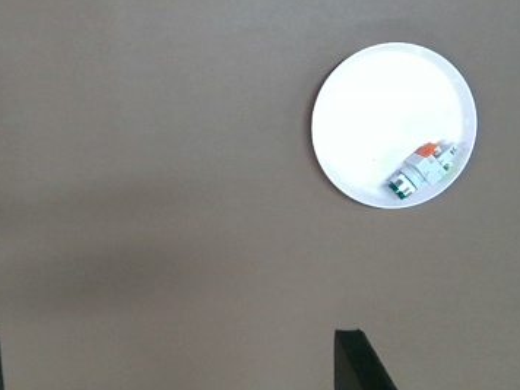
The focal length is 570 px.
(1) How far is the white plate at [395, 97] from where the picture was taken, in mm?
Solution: 635 millimetres.
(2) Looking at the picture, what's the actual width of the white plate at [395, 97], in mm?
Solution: 181 millimetres.
